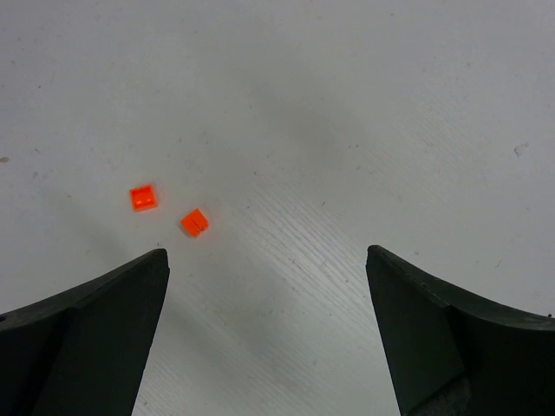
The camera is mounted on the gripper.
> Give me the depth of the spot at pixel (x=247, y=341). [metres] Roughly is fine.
0.25 m.
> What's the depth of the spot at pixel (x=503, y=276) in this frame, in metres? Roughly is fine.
0.29 m.
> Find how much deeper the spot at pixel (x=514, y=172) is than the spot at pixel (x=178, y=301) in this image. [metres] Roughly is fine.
0.06 m.
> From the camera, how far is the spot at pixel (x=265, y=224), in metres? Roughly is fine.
0.27 m.
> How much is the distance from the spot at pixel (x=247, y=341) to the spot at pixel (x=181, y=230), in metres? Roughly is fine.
0.10 m.
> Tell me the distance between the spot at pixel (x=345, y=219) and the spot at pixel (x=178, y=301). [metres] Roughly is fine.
0.14 m.
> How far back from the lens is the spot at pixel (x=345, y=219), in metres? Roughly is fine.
0.28 m.
